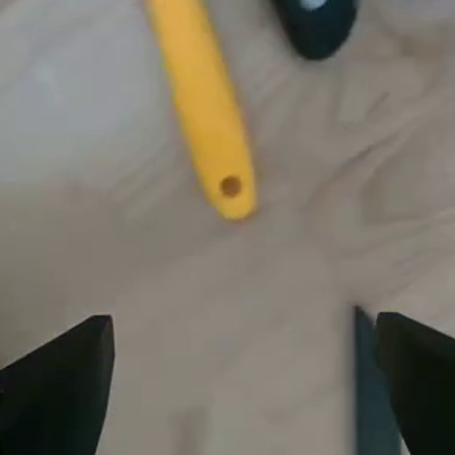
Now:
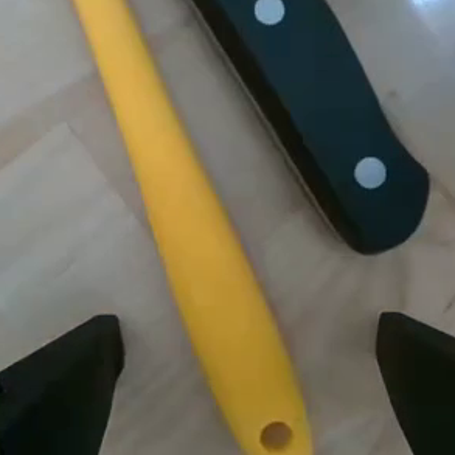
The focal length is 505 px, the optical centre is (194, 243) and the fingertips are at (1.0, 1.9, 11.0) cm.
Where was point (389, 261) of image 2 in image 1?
[332, 73]
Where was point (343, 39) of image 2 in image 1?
out of view
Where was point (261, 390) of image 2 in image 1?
[226, 149]
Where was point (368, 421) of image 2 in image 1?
[300, 189]
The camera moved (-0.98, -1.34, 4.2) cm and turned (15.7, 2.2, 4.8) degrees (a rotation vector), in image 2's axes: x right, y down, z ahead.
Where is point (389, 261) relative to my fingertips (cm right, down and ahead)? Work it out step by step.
Match in image 1: (332, 73)
Lens distortion: small
Corrected for the turn = (332, 73) rotated by (-15.7, -2.2, -4.8) degrees = (296, 209)
Shift in x = 296 - 389 = -93 px
Pixels from centre = 296 - 194 = 102 px
Depth = (focal length × move right - pixels from centre × move ahead) / shift = (505 × (-0.98) - 102 × 4.2) / (-93) = (-494.9 - 428.4) / (-93) = -923.3 / (-93) = 9.9 cm
Right of the camera = (x - centre x) × depth / focal length = (389 - 194) × 9.9 / 505 = 3.8 cm
Down from the camera = (y - centre y) × depth / focal length = (261 - 243) × 9.9 / 505 = 0.4 cm
Offset = (right, down, depth) - fingertips = (3.8, 0.4, 9.9) - (1.0, 1.9, 11.0) = (2.8, -1.5, -1.1) cm
Would the fingertips close on that exact spot? maybe
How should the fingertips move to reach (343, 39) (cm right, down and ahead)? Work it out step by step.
Match in image 1: out of view, so can't triangulate
Depth by eye ≈ 9.0 cm
Right of the camera = (x - centre x) × depth / focal length = (343 - 194) × 9.0 / 505 = 2.7 cm
Down from the camera = (y - centre y) × depth / focal length = (39 - 243) × 9.0 / 505 = -3.6 cm
Offset = (right, down, depth) - fingertips = (2.7, -3.6, 9.0) - (1.0, 1.9, 11.0) = (1.7, -5.5, -2.0) cm
Would the fingertips close on that exact spot? no
